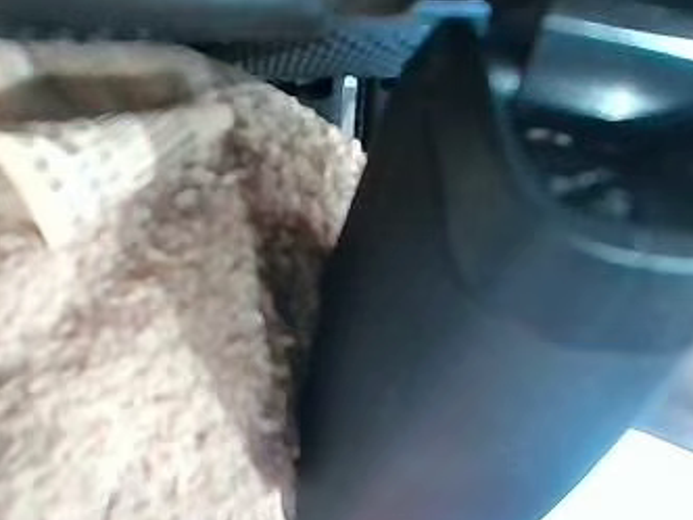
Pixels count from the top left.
Question: What's the depth to pixel x=99, y=55?
(1) 4.6 cm
(2) 10.3 cm
(3) 6.9 cm
Answer: 3

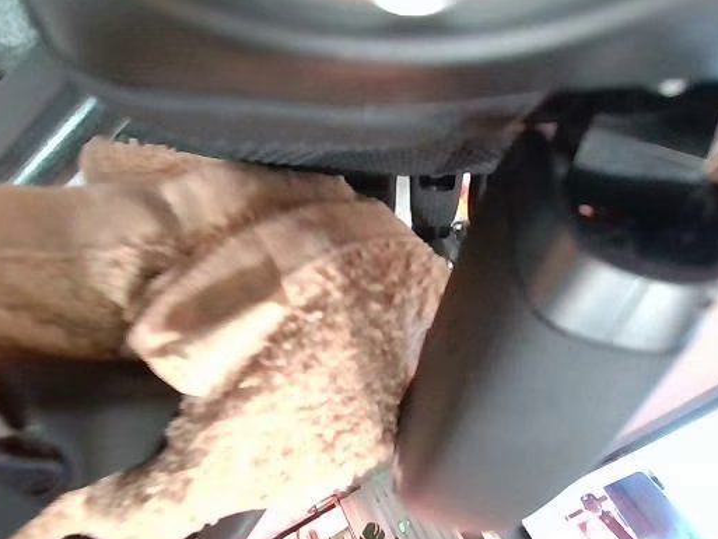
Question: What's the depth to pixel x=101, y=10?
(1) 2.4 cm
(2) 5.1 cm
Answer: 2

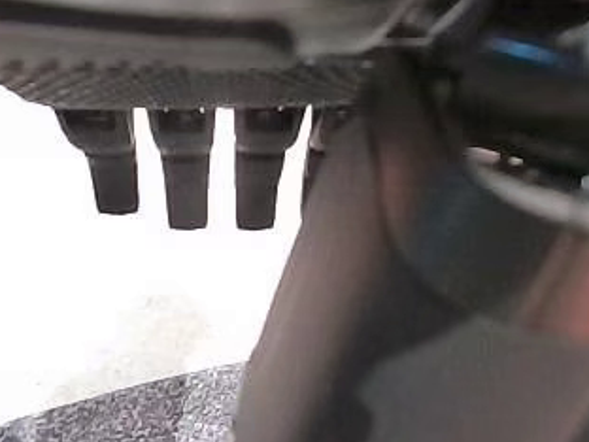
Question: What's the depth to pixel x=344, y=142?
(1) 6.5 cm
(2) 3.6 cm
Answer: 1

